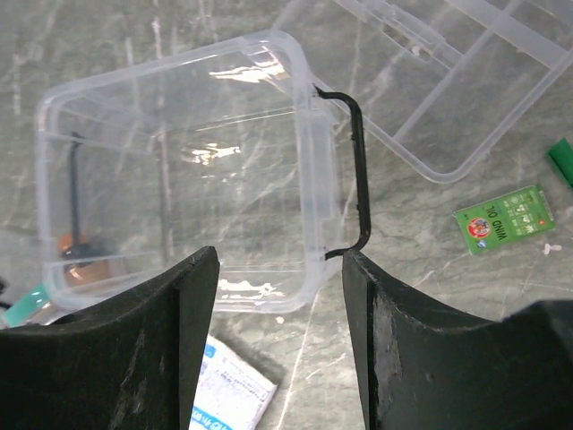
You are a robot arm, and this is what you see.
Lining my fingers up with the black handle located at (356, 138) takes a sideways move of 5 centimeters right.
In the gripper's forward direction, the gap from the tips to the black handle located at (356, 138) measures 11 centimeters.
